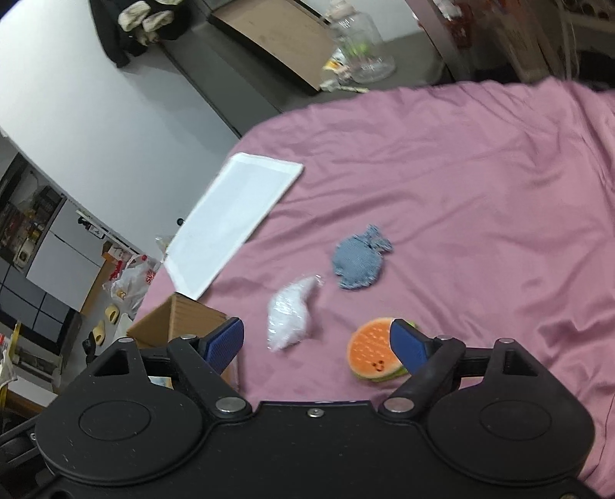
Operator: How far away does the pink bed located at (461, 192) sit from the point where this was shot, in inches?
Robot: around 11.0 in
Operator: Camera distance of point (394, 367), in inches?
Robot: around 7.9 in
Operator: depth from camera for point (347, 231)
Give it in inches.
Robot: around 13.3 in
Operator: Distance of the orange plush located at (371, 347) from the lens, in inches?
Robot: around 8.6 in
Operator: More than 27 in between the camera and the white bag located at (290, 315)? Return a boolean.
Robot: false
